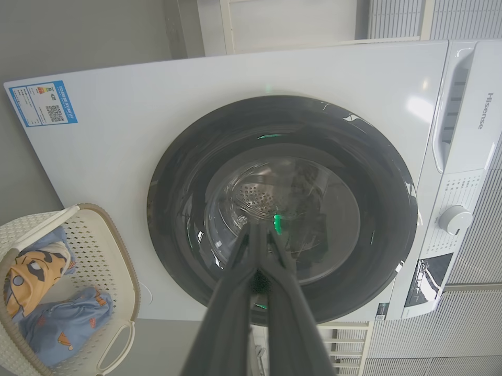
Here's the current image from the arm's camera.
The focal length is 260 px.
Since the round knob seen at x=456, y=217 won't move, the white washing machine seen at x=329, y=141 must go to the right in the image to meet it.
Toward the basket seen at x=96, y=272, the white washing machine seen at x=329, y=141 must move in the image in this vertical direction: down.
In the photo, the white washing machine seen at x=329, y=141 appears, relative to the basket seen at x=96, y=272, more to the right.
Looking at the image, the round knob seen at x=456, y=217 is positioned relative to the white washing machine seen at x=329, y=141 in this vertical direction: down.
